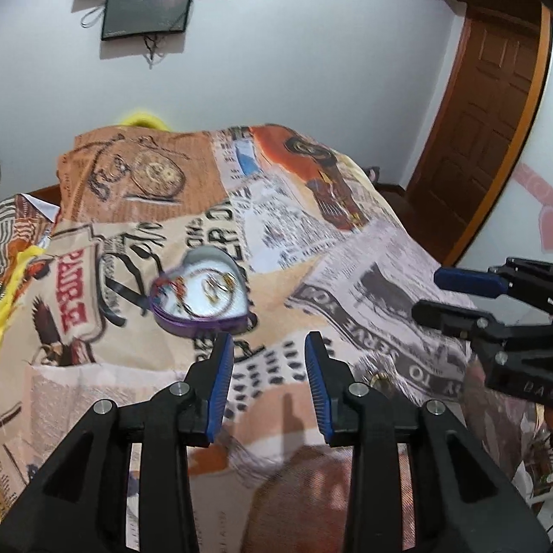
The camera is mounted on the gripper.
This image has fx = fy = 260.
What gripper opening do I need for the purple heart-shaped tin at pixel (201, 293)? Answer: approx. 10.2 centimeters
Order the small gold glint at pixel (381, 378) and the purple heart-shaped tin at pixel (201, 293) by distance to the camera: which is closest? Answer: the small gold glint
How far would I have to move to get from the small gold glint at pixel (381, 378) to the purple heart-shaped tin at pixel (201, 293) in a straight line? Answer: approx. 18.9 centimeters
